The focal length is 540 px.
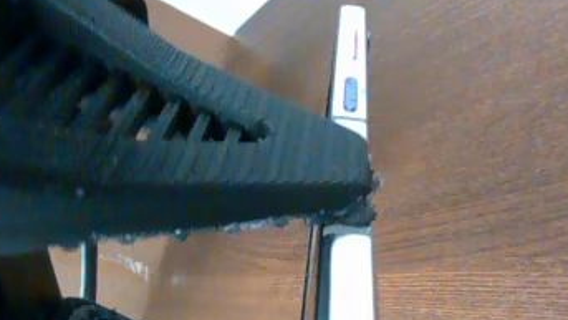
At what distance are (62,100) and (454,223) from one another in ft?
0.880

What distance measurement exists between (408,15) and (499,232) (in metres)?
0.238

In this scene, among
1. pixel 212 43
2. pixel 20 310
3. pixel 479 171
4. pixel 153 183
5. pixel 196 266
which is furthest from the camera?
pixel 212 43

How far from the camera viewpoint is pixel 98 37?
8.2 cm

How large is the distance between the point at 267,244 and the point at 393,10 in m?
0.242

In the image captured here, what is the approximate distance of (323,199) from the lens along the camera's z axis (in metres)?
0.073

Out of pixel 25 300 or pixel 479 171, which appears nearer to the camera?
pixel 25 300

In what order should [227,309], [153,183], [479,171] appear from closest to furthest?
[153,183] < [479,171] < [227,309]

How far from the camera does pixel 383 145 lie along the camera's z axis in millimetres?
408

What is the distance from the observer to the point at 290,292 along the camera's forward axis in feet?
1.436

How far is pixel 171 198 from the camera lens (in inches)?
2.51

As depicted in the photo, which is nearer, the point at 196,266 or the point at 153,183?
the point at 153,183

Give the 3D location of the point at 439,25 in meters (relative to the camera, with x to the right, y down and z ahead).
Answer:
(0.118, -0.101, 0.406)

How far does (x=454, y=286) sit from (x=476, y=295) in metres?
0.018

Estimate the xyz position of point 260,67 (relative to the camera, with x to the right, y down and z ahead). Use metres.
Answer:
(-0.030, -0.124, 0.741)

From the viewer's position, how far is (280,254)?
0.479m

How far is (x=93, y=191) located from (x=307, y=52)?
0.572 meters

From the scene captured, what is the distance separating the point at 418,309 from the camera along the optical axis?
306 mm

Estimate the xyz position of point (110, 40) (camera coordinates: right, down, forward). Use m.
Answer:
(-0.025, -0.017, 0.082)

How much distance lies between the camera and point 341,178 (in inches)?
2.88

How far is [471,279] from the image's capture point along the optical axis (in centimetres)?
28.0

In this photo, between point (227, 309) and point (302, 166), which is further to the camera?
point (227, 309)

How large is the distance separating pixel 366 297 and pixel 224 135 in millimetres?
31
